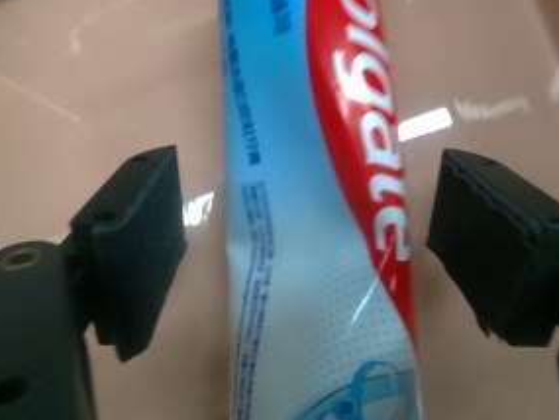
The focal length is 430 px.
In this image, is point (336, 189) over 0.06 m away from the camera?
Yep.
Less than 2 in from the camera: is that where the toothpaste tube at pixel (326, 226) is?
Nope.
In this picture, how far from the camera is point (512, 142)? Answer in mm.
116 mm.
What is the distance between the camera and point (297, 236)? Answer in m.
0.08 m.
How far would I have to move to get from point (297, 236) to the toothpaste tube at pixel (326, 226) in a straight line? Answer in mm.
6 mm.
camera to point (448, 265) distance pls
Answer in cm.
10 cm.
